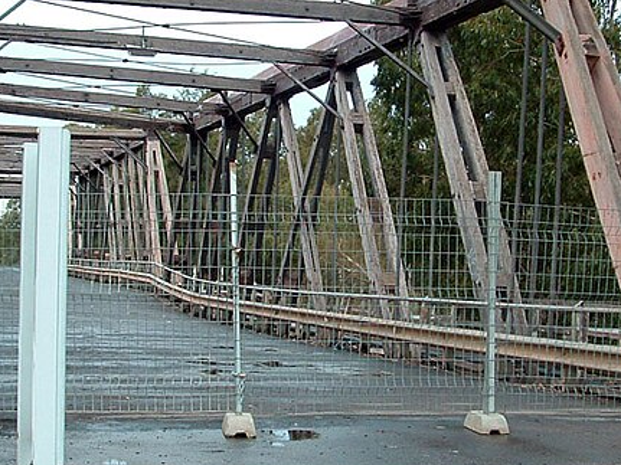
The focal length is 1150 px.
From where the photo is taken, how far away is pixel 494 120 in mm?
24593

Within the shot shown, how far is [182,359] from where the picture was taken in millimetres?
10211

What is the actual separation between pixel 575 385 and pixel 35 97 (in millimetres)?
13072

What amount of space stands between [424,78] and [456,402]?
550 cm

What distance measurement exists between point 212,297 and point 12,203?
8.37ft

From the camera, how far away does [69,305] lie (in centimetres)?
925

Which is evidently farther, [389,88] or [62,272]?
[389,88]

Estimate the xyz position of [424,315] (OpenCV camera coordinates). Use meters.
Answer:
(1.08, 0.79, 10.86)

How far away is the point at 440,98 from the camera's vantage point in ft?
44.7

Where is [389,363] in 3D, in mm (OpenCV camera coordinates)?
(765, 1266, 11047)

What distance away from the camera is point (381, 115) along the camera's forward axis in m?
29.0

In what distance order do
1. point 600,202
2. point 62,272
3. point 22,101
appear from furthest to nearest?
point 22,101
point 600,202
point 62,272

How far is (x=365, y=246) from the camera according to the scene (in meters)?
13.0

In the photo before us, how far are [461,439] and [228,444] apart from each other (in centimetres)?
175

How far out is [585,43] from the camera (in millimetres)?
11418

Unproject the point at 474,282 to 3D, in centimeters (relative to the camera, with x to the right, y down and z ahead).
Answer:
(156, 48, 1090)

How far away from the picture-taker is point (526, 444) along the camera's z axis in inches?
334

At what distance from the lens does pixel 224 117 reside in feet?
71.5

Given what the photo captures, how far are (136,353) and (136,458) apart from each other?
2168 millimetres

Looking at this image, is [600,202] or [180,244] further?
[180,244]

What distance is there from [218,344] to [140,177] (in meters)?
17.8

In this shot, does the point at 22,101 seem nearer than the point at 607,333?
No

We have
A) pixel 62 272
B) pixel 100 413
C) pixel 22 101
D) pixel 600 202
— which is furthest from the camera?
pixel 22 101
